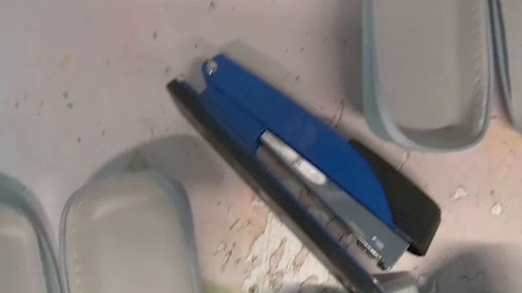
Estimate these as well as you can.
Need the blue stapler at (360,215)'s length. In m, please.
0.139 metres.
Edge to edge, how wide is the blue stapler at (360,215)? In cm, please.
5.1 centimetres.
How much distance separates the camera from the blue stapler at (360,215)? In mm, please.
224 millimetres.
